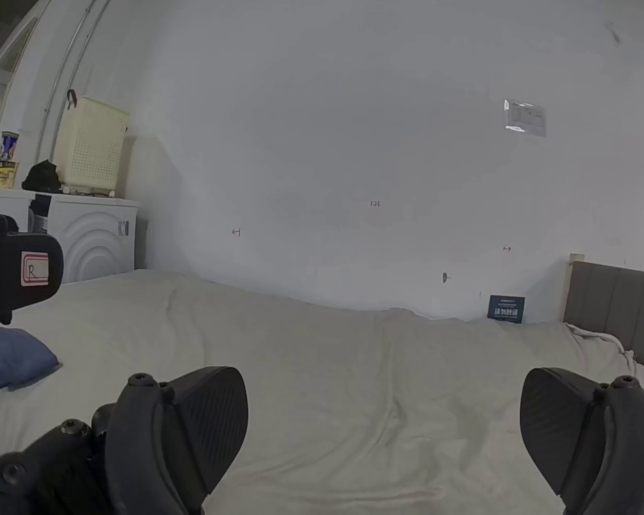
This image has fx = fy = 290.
- How far do you reckon pixel <357, 413> is from pixel <134, 162> in millimetres? Tell me briefly.
- Around 1851 millimeters, point to point.
- How far does the camera sit from pixel <267, 390> in millimetres? Tell me briefly.
- About 543 millimeters from the camera.
- Please report the distance between the lens and pixel <589, 106>. I need it in millimetres. Tell me briefly.
- Its depth is about 886 millimeters.
- Determine whether pixel <134, 162> is located at a distance greater than 3000 millimeters from the camera. True or false?
- false
